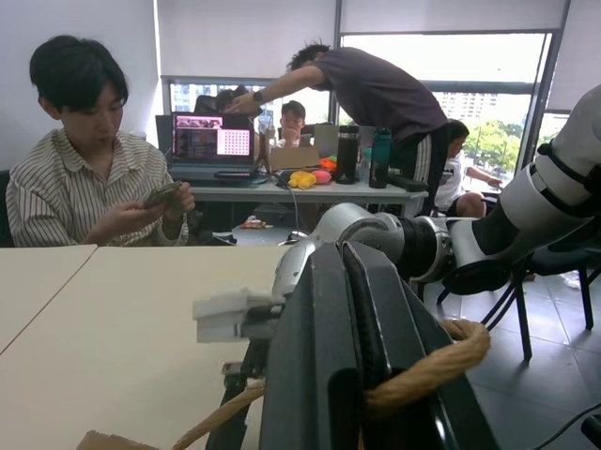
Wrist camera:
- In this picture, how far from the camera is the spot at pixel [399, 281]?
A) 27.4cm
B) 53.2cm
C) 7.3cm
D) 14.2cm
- C
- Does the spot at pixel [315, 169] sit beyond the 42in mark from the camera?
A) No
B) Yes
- B
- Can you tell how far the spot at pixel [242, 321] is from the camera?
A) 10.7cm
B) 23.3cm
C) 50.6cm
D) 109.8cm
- B
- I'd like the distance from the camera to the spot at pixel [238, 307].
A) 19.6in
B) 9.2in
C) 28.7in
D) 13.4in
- B
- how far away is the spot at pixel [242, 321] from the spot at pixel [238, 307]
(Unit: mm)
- 9mm
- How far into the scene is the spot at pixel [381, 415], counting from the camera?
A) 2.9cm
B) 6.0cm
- B
